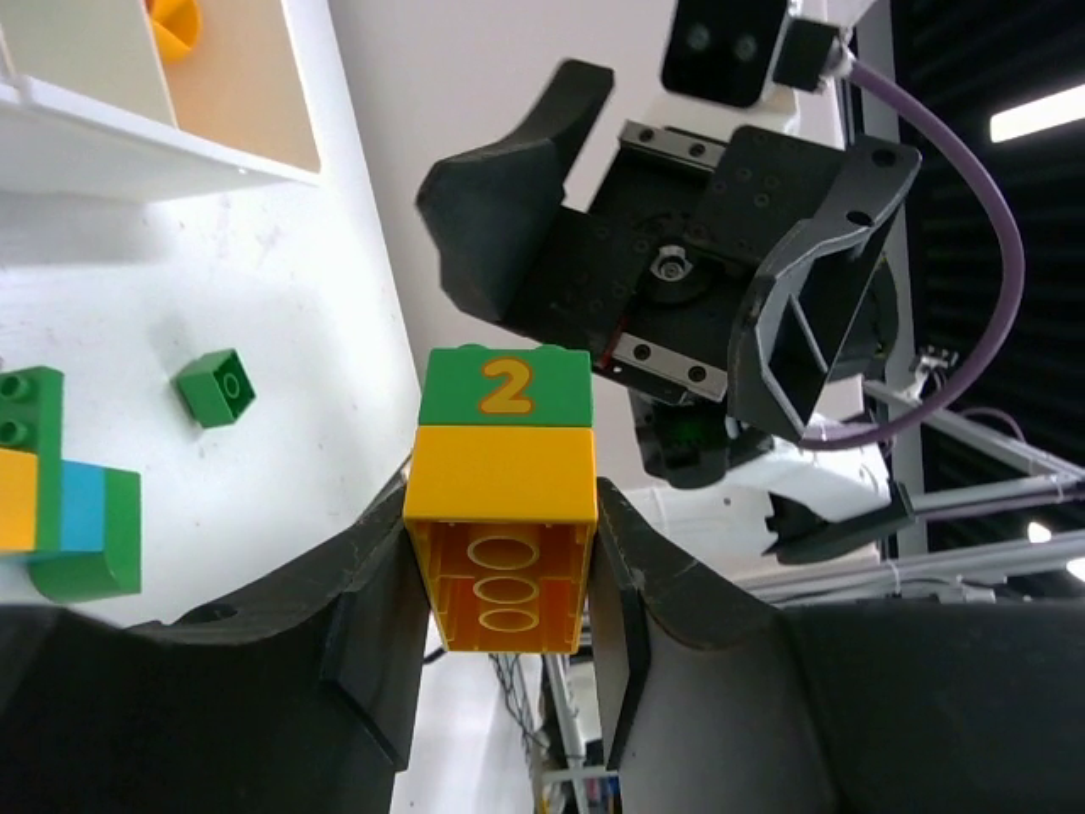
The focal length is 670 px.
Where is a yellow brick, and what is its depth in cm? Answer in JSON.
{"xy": [499, 509], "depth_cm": 10.7}
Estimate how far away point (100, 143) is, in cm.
20.3
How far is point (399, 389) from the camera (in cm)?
72.2
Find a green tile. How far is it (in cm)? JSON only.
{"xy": [31, 394], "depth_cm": 22.3}
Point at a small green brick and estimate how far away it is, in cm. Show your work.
Location: (458, 397)
Endpoints: (424, 386), (590, 386)
Size in pixels = 590 − 424 = 166 px
Real size ≈ 3.1 cm
Distance from the camera = focal length × real size / size in pixels = 670 × 3.1 / 166 = 12.5 cm
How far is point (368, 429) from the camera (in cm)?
61.2
